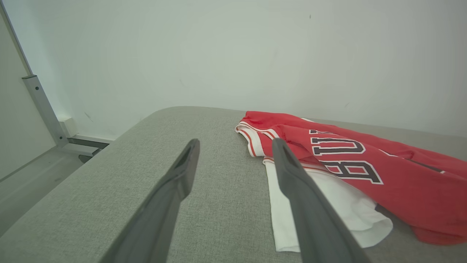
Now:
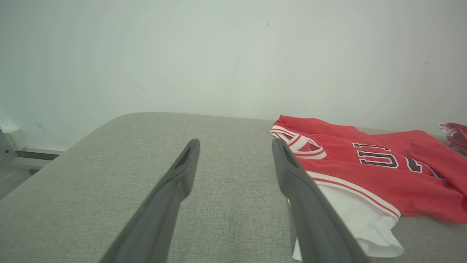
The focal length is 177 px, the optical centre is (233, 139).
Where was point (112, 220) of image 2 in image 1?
hidden
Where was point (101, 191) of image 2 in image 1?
[153, 179]
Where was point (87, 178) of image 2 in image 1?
[139, 166]
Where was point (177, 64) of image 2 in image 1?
[216, 59]
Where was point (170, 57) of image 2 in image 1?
[209, 52]
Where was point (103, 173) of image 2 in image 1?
[152, 162]
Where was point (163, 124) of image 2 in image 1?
[203, 118]
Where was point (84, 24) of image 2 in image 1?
[131, 21]
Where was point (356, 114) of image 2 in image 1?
[406, 114]
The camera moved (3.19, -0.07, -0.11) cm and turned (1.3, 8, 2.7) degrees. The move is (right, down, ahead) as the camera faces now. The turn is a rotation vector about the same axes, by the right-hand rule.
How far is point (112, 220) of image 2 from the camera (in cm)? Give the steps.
In image 1: hidden, so can't triangulate
Depth by eye ≈ 20.2 cm
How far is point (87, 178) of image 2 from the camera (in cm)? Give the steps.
In image 1: (139, 166)
Lens distortion: too large to triangulate
Depth by eye ≈ 25.5 cm
